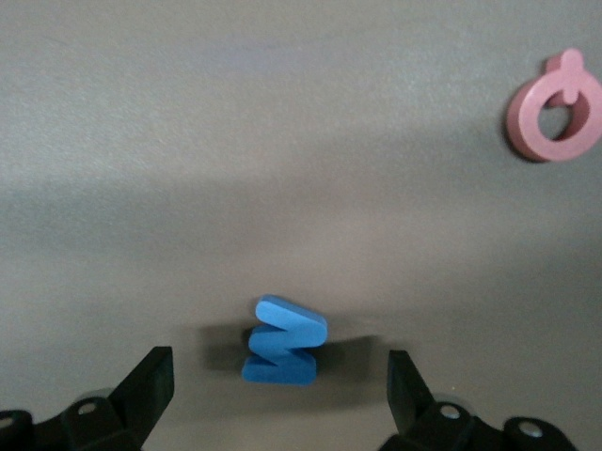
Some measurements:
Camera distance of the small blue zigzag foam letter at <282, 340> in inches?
5.9 inches
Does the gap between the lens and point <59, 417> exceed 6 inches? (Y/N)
N
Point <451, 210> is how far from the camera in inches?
5.8 inches
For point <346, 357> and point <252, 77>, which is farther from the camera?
Point <346, 357>
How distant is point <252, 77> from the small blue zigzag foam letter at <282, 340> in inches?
4.1 inches
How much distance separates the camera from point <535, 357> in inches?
6.3 inches
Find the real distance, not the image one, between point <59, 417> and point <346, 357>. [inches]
4.1 inches
